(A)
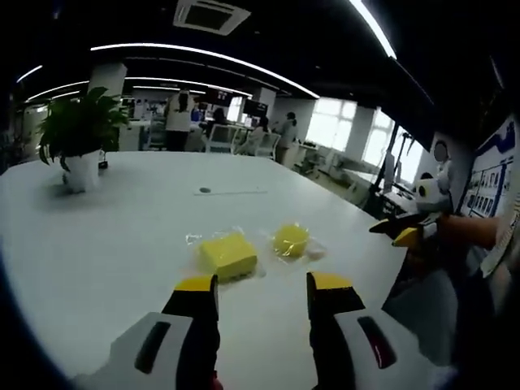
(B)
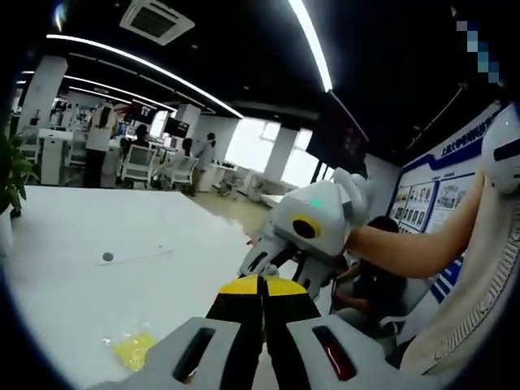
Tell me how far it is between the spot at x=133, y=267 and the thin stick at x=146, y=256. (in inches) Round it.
3 inches.

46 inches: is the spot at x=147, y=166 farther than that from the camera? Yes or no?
Yes.

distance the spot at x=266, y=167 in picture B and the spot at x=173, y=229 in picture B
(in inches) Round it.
191 inches.

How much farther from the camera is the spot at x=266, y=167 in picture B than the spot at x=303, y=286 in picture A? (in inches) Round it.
201 inches.

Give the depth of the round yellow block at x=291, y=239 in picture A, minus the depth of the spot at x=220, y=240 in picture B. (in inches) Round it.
-16 inches.

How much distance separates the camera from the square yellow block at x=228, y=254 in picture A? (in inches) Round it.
11 inches.

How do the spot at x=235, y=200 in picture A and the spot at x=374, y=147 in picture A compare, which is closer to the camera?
The spot at x=235, y=200 in picture A.

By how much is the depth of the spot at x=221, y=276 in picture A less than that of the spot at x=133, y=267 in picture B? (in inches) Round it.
4 inches.

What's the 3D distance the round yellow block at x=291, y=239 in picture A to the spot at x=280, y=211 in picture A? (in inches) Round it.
8 inches.

